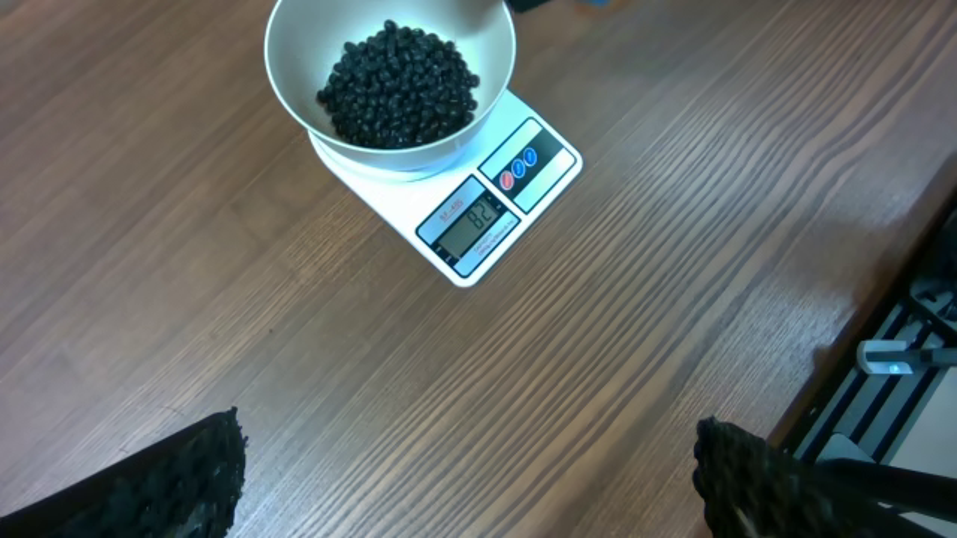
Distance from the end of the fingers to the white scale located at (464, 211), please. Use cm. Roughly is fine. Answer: 30 centimetres
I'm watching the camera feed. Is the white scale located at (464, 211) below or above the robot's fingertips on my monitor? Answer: Above
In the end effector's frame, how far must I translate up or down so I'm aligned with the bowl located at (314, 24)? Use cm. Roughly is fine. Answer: Up: 8 centimetres
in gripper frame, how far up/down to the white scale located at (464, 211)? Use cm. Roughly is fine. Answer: Down: 5 centimetres
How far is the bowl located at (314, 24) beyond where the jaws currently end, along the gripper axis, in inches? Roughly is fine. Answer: 13 inches
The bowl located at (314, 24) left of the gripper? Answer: Yes
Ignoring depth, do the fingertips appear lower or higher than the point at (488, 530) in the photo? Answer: Higher
